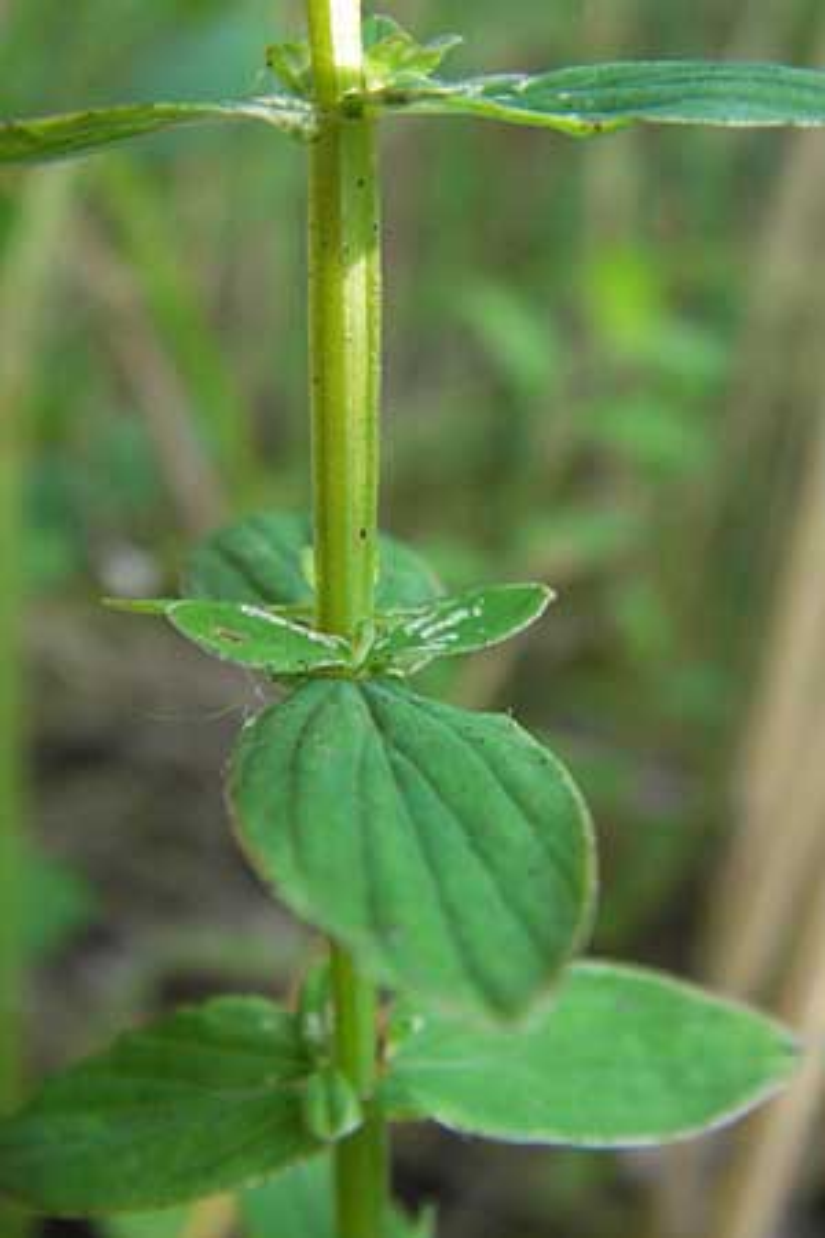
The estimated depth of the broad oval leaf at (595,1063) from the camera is eighteen centimetres.
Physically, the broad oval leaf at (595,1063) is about three centimetres in length.
